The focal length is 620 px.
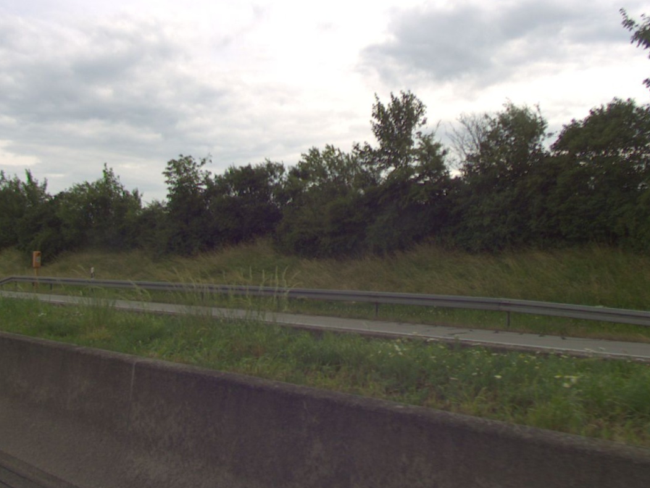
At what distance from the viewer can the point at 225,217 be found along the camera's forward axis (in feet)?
104

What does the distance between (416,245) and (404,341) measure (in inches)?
520

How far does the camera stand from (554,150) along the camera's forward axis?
22.2m

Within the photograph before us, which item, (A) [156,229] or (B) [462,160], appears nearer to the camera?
(B) [462,160]

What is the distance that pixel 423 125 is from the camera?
28.2 meters

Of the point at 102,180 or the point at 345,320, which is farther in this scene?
the point at 102,180

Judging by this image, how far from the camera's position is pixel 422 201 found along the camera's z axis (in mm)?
24846

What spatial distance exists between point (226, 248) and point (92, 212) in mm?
12950

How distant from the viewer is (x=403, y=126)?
27791 mm

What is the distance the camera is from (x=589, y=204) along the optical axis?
2047 centimetres

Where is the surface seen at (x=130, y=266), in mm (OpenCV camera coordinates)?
(-11433, 1270, 35481)

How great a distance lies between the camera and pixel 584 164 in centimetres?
2139

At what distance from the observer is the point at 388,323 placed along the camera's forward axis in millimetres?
17409

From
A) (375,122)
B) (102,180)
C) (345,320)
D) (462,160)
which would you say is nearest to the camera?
(345,320)

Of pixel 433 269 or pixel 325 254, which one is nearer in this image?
pixel 433 269

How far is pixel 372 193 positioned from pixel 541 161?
6.86 metres

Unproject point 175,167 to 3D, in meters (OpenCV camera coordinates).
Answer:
(-8.39, -4.16, 33.87)

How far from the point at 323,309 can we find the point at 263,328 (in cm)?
825

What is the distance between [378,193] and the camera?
25.6m

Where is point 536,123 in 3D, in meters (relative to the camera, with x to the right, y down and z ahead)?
(7.57, -4.21, 22.64)

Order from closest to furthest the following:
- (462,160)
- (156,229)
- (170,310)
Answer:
(170,310)
(462,160)
(156,229)

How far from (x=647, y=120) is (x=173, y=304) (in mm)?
17304

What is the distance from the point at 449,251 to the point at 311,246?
21.7 ft
